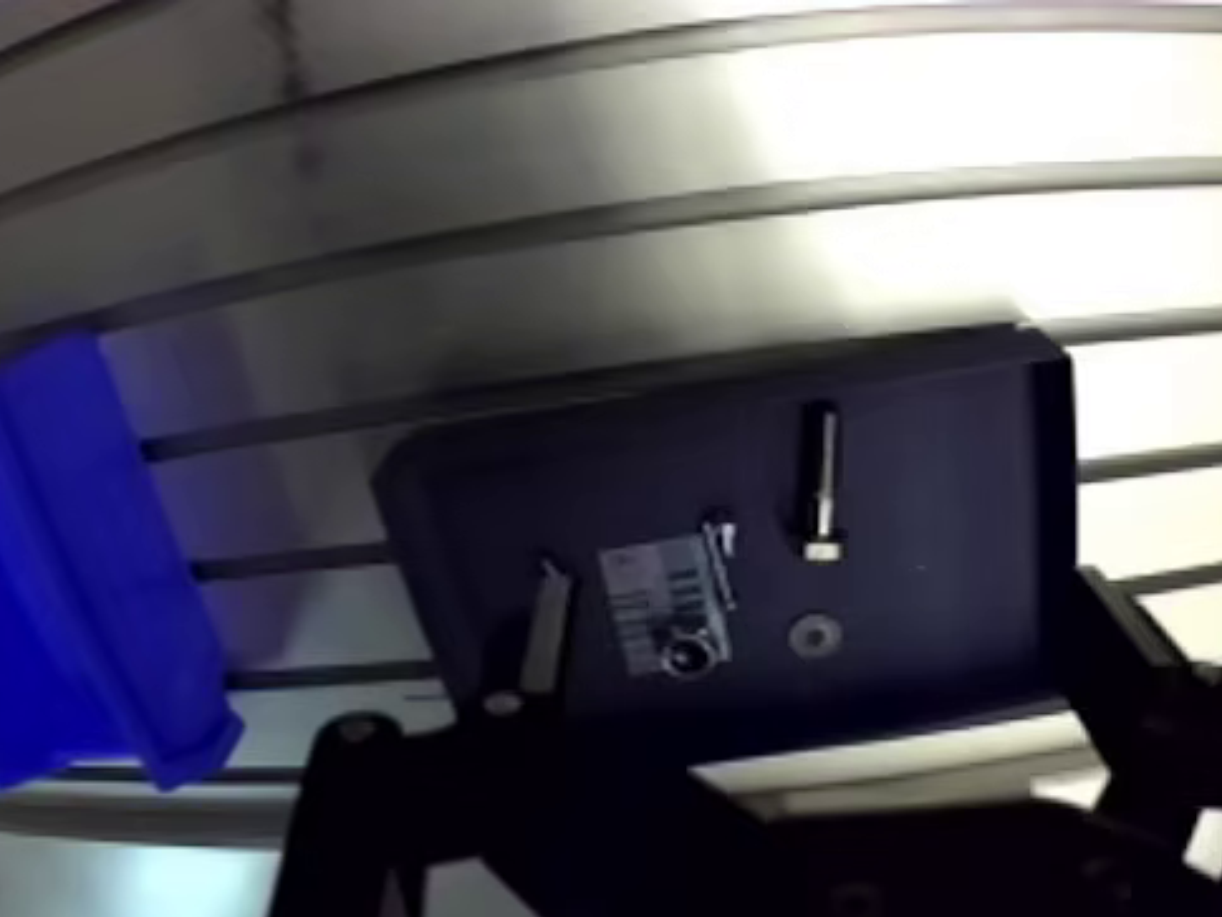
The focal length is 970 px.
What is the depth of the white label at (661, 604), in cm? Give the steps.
True size ~ 3.5 cm
Edges: (612, 615), (714, 593)
Apparent size = sqrt((714 - 612)**2 + (615 - 593)**2) = 104 px
Distance = focal length * true size / apparent size = 970 * 3.5 / 104 = 32.6 cm
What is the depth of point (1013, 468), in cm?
29.9
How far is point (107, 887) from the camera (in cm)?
40.2
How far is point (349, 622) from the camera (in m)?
0.340
